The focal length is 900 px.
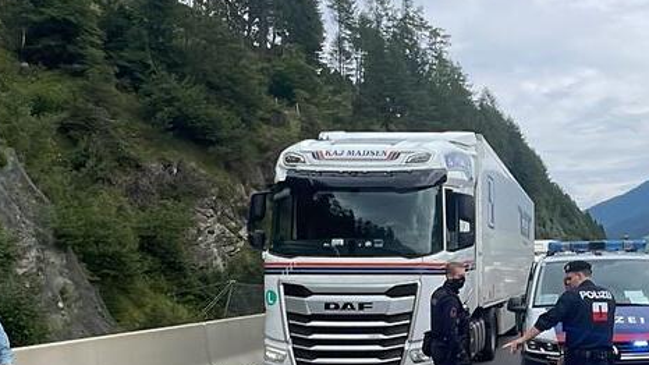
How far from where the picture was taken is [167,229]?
33.4 metres

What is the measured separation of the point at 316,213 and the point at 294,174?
0.58m

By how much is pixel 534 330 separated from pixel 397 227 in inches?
156

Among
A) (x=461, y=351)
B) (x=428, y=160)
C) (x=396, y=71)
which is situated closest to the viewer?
(x=461, y=351)

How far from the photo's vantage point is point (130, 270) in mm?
28201

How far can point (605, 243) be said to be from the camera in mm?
19511

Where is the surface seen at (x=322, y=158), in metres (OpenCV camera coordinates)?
(-0.01, -0.31, 11.69)

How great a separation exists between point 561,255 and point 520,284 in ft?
28.1

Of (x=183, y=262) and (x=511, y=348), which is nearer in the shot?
(x=511, y=348)

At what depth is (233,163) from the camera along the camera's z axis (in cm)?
4829

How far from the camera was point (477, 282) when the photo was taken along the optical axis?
13.1m

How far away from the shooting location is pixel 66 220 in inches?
988

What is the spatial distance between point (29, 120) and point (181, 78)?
1892cm

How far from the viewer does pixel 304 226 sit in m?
11.6

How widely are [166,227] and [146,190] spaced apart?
29.8 feet

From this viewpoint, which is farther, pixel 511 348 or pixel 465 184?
pixel 465 184

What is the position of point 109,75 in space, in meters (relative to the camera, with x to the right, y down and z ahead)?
(-10.89, -5.41, 48.59)

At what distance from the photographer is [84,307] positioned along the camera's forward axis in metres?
22.7

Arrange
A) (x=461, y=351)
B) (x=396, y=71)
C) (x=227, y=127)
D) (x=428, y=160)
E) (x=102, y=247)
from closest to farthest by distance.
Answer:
(x=461, y=351)
(x=428, y=160)
(x=102, y=247)
(x=227, y=127)
(x=396, y=71)

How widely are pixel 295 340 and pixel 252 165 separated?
38.6 meters

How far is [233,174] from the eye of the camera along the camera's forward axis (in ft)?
157

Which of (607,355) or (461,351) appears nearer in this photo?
(607,355)

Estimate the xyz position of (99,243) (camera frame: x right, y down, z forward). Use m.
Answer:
(-6.52, 1.81, 27.47)
